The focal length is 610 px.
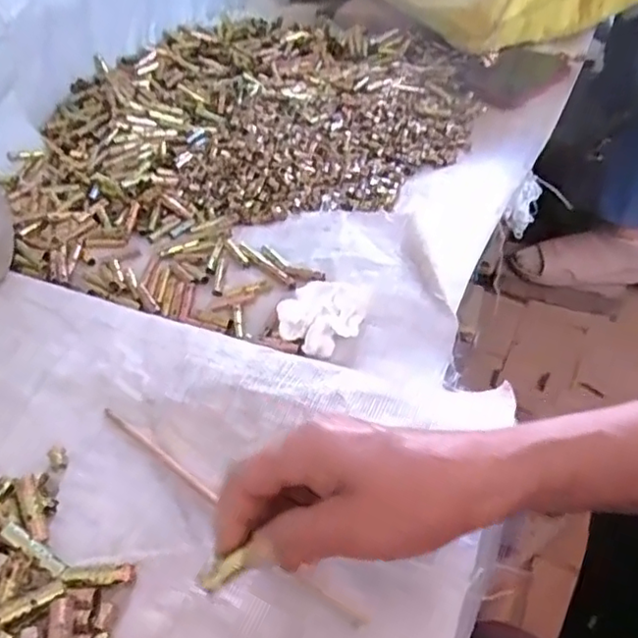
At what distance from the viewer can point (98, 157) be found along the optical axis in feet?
2.185

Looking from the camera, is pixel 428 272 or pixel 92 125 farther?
pixel 92 125

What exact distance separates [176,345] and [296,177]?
0.237m

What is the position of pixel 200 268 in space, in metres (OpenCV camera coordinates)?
(-0.105, -0.045, 0.546)

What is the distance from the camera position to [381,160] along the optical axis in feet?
2.193

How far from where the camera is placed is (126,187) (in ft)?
2.046

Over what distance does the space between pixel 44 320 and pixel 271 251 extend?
200 mm

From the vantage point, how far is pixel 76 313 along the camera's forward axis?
0.519m

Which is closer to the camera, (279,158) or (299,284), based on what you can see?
(299,284)

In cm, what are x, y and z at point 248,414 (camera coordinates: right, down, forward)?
(-4.6, 6.2, 39.8)

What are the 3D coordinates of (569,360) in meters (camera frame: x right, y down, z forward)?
(0.520, 0.087, 1.271)

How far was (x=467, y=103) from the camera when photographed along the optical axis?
757 mm

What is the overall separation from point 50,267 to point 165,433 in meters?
0.257

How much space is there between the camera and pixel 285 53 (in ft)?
2.925

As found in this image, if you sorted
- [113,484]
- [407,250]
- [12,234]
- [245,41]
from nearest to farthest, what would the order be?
[113,484], [407,250], [12,234], [245,41]

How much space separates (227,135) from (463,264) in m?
0.327

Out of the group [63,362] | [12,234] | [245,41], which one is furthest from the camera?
[245,41]

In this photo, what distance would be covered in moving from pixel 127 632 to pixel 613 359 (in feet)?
3.925

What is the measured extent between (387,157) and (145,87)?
0.333 m

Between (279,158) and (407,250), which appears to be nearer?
(407,250)

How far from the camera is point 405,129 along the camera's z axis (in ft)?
2.322

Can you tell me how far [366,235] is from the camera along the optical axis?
54.3 cm

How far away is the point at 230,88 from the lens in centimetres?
79.2
